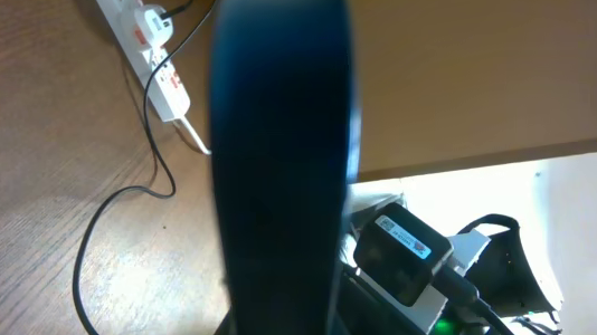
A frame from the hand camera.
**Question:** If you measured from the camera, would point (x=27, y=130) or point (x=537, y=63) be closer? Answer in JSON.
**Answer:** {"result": "point (x=27, y=130)"}

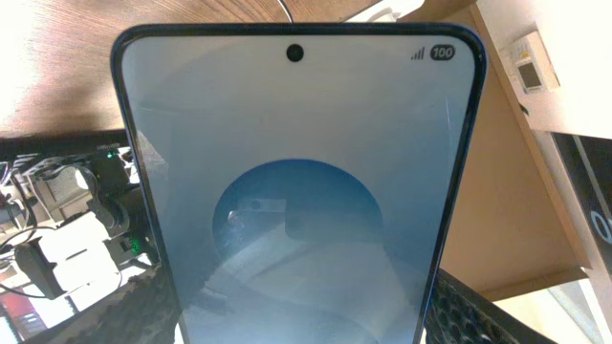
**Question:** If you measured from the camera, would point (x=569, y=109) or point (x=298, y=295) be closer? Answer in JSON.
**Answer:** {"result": "point (x=298, y=295)"}

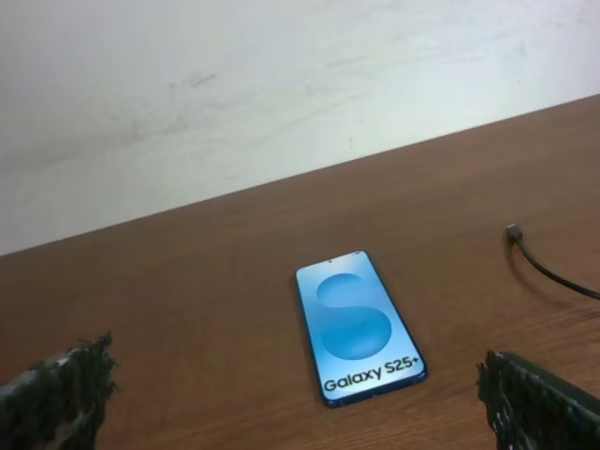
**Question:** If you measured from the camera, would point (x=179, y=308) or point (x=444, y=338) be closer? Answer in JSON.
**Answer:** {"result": "point (x=444, y=338)"}

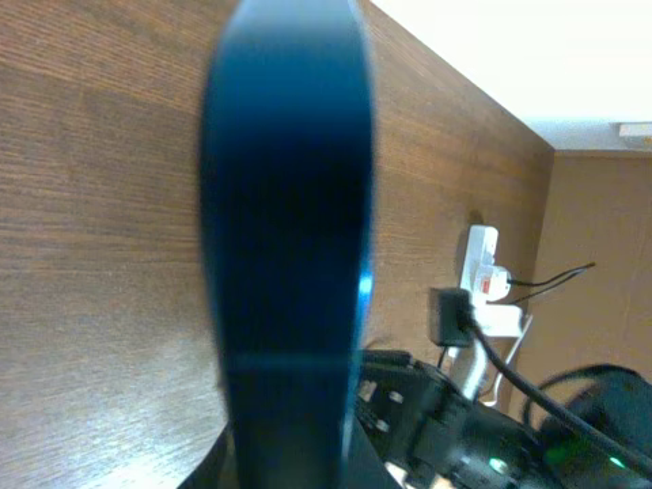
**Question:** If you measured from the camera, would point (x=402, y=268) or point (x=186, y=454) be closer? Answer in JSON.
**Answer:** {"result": "point (x=186, y=454)"}

